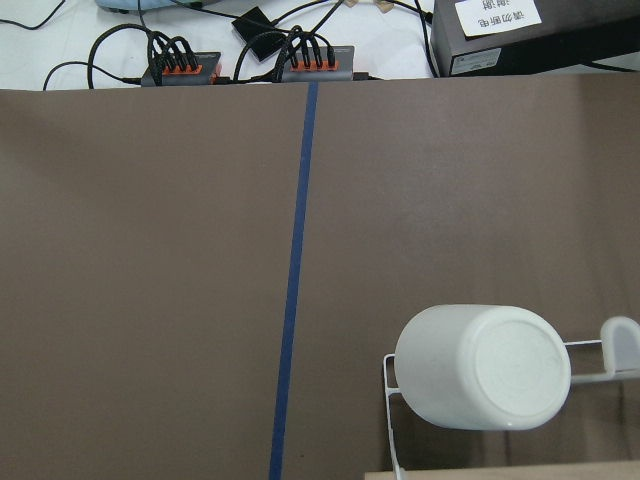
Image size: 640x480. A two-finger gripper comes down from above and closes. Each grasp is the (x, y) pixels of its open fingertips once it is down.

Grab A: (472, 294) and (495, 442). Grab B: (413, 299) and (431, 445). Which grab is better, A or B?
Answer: A

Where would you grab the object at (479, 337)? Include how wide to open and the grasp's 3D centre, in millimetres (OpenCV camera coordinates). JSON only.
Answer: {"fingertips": [[468, 289], [479, 450]], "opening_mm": 82, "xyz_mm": [80, 67, 243]}

